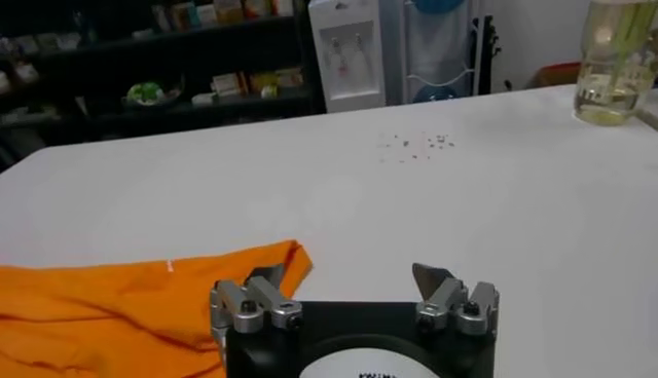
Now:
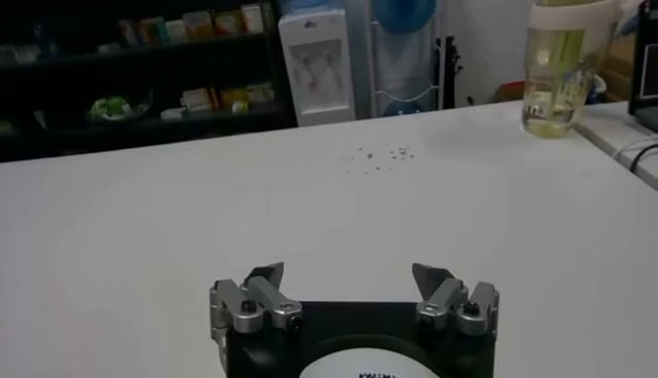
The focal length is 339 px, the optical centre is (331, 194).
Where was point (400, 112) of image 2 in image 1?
[432, 97]
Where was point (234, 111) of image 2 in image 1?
[263, 96]
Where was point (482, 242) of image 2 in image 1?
[529, 240]
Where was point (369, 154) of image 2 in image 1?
[404, 142]
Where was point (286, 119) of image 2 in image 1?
[314, 105]
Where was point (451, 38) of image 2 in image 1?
[490, 18]
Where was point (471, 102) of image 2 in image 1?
[509, 86]
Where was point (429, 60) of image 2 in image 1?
[465, 41]
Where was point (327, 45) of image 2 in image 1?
[358, 28]
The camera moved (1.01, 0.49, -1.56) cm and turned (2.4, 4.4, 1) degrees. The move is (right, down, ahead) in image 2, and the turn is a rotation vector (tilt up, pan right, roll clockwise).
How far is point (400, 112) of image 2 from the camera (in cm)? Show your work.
Same point in image 1: (432, 97)
Lens distortion: small
Corrected for the turn = (432, 97) rotated by (-2.4, -4.4, -1) degrees = (402, 112)
Disparity in x = 402 - 400 = 2 px, too small to triangulate
Estimated depth: about 178.9 cm
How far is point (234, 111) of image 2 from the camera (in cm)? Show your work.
Same point in image 1: (263, 96)
Lens distortion: small
Corrected for the turn = (263, 96) rotated by (-2.4, -4.4, -1) degrees = (235, 111)
Disparity in x = 235 - 234 = 1 px, too small to triangulate
Estimated depth: about 179.6 cm
